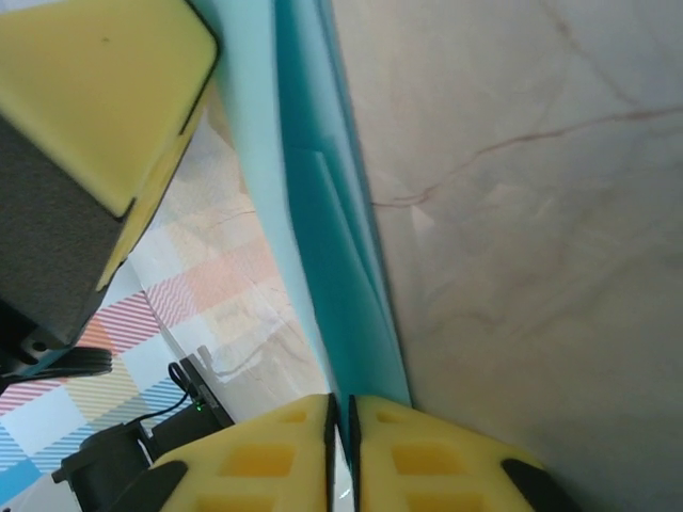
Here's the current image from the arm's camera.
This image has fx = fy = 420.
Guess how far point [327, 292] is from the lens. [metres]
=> 0.088 m
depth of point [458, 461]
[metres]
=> 0.064 m
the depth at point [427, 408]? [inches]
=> 3.3 in
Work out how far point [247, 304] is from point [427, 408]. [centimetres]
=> 9.7 cm
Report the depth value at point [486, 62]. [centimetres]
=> 4.2 cm
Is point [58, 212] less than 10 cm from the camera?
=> yes
